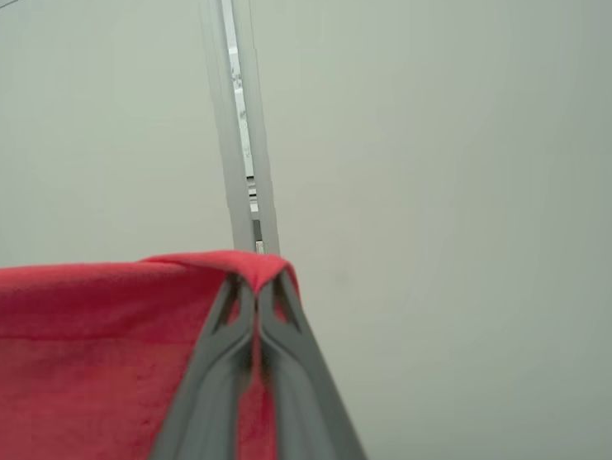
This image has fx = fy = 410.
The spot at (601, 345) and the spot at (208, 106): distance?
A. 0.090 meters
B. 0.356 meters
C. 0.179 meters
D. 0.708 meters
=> D.
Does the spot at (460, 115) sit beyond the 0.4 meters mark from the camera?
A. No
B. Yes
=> B.
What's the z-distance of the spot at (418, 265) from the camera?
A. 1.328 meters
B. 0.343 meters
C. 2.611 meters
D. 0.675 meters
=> D.
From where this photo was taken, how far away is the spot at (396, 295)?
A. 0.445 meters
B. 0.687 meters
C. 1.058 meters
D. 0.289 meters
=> B.
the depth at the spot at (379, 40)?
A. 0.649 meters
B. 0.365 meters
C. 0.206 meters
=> A.
